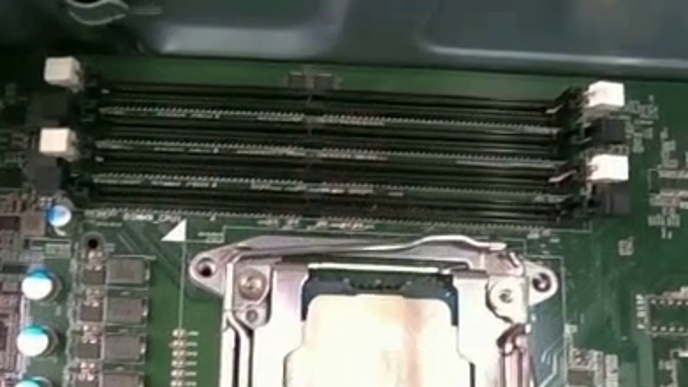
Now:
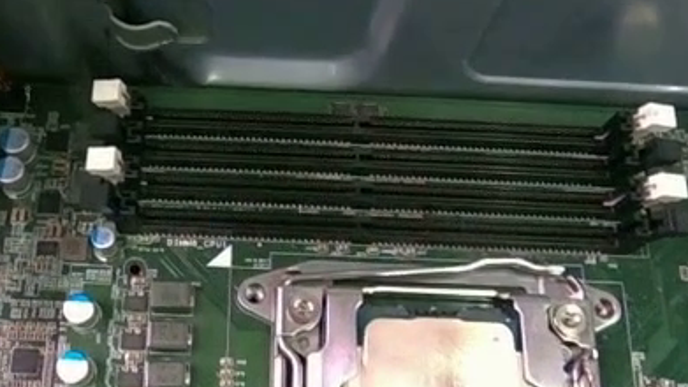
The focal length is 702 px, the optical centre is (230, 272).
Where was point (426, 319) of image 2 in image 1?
[369, 294]
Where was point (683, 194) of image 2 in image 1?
[623, 176]
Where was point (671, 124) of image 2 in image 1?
[619, 102]
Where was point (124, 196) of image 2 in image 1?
[77, 177]
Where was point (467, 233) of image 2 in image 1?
[414, 207]
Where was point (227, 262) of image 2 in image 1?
[182, 237]
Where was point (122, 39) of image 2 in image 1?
[74, 14]
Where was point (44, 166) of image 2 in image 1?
[4, 139]
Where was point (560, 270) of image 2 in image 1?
[502, 246]
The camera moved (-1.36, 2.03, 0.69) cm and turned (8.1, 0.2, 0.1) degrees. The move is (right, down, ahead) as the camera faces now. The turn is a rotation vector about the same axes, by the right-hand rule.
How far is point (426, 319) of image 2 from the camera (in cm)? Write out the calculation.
Same point in image 1: (369, 294)
Lens distortion: small
Corrected for the turn = (369, 294) rotated by (-8.1, -0.2, -0.1) degrees = (369, 394)
Parallax in y = 394 - 319 = 75 px
Pixels from centre = 394 - 272 = 122 px
Depth = (focal length * move down - pixels from centre * move ahead) / parallax = (702 * 2.03 - 122 * 0.69) / 75 = (1425.06 - 84.18) / 75 = 1340.88 / 75 = 17.9 cm
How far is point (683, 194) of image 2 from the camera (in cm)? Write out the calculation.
Same point in image 1: (623, 176)
Lens distortion: small
Corrected for the turn = (623, 176) rotated by (-8.1, -0.2, -0.1) degrees = (616, 275)
Parallax in y = 275 - 194 = 81 px
Pixels from centre = 275 - 272 = 3 px
Depth = (focal length * move down - pixels from centre * move ahead) / parallax = (702 * 2.03 - 3 * 0.69) / 81 = (1425.06 - 2.07) / 81 = 1422.99 / 81 = 17.6 cm
